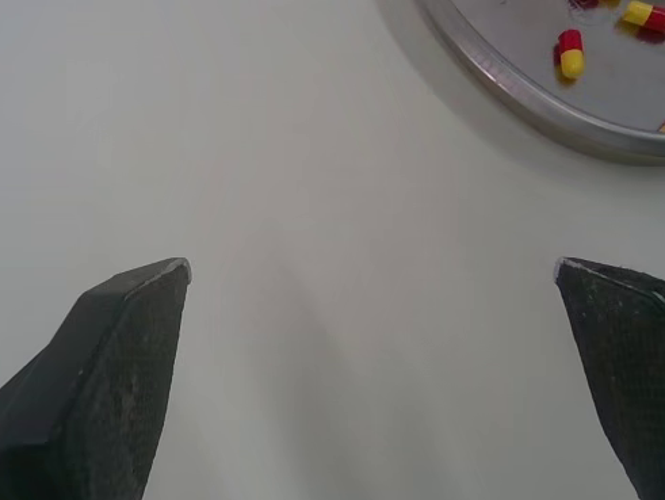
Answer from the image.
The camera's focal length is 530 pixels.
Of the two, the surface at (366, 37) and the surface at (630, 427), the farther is the surface at (366, 37).
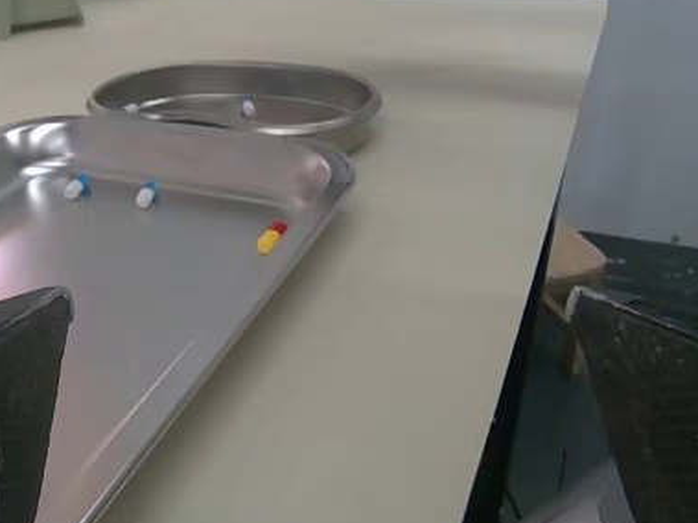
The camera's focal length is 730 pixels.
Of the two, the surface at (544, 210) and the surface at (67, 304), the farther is the surface at (544, 210).
